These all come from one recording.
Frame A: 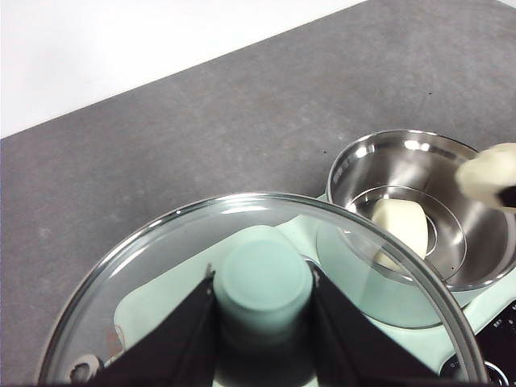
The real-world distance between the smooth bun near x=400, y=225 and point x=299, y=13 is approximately 54.7 cm.
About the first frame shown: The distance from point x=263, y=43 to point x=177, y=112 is 23.8 cm.
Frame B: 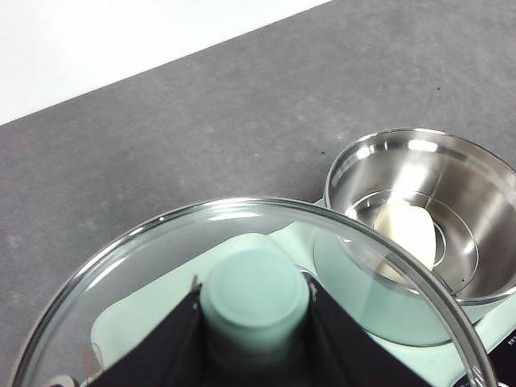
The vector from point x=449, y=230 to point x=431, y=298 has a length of 21.9 cm.
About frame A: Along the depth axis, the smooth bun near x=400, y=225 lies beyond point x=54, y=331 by 16.2 cm.
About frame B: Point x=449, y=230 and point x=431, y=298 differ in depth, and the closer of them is point x=431, y=298.
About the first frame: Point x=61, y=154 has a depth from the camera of 51.8 cm.
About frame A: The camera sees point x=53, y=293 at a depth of 39.5 cm.
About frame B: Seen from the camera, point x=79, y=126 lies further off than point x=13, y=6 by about 8.1 cm.
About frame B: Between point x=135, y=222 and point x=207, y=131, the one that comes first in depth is point x=135, y=222.
